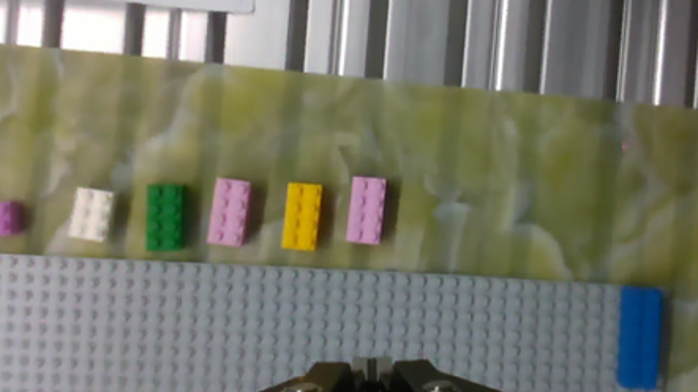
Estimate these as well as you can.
the blue block_width: 1.9 cm
physical length of the blue block: 4.7 cm
the blue block depth from viewpoint: 34.5 cm
